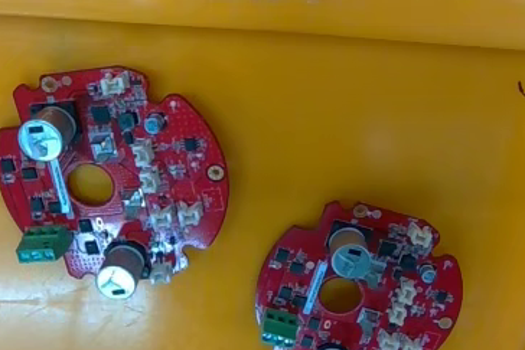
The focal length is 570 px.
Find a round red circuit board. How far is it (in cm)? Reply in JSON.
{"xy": [406, 303], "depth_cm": 24.9}
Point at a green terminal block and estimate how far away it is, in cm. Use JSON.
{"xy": [49, 242], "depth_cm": 22.0}
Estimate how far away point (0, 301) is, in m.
0.248
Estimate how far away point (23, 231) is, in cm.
23.1
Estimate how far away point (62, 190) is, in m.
0.223
